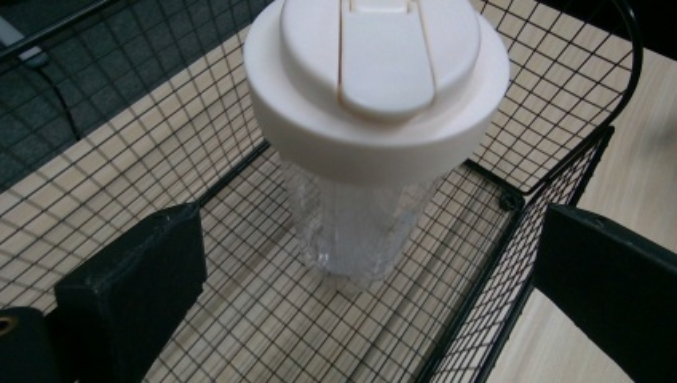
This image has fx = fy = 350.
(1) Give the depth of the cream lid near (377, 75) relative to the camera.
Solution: 85 mm.
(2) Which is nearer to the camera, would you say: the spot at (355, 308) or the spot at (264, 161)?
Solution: The spot at (355, 308).
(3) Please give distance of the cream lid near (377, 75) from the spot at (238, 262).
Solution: 209 mm.
